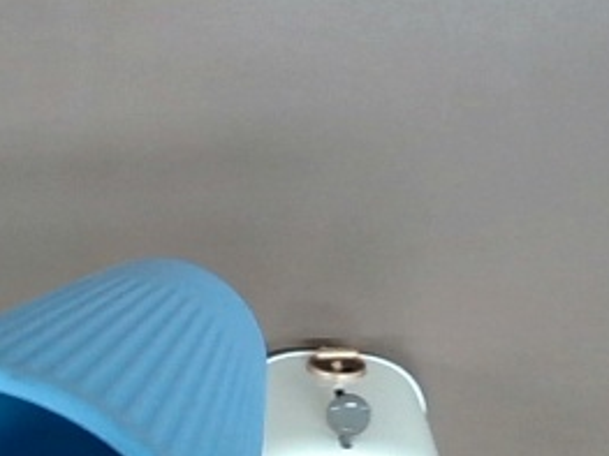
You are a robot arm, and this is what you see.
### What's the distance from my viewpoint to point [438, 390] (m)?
approx. 0.644 m

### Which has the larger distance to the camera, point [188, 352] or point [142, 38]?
point [142, 38]

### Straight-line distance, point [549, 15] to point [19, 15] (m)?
approx. 0.347 m

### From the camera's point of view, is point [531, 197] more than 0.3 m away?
yes

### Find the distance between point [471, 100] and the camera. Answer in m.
approx. 0.594 m

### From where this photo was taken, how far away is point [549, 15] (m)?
approx. 0.581 m

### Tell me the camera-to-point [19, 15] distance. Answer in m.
approx. 0.581 m

